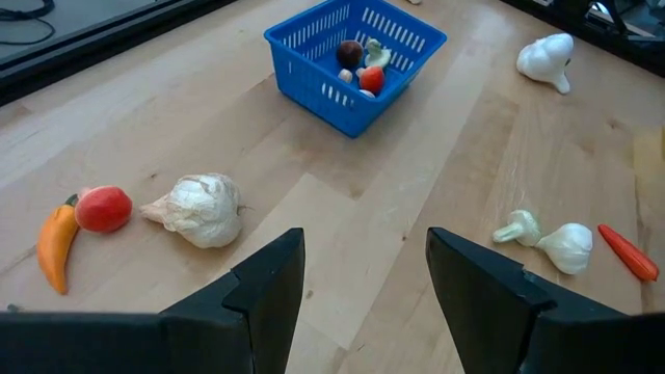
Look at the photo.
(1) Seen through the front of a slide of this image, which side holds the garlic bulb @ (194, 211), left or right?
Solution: left
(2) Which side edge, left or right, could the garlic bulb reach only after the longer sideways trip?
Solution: right
